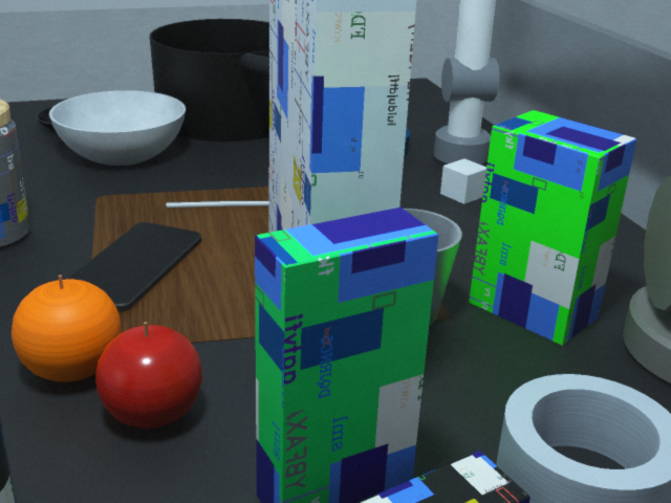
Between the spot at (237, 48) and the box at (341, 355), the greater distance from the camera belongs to the spot at (237, 48).
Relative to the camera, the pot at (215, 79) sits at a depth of 1.033 meters.
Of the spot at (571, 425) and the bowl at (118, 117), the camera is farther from the bowl at (118, 117).
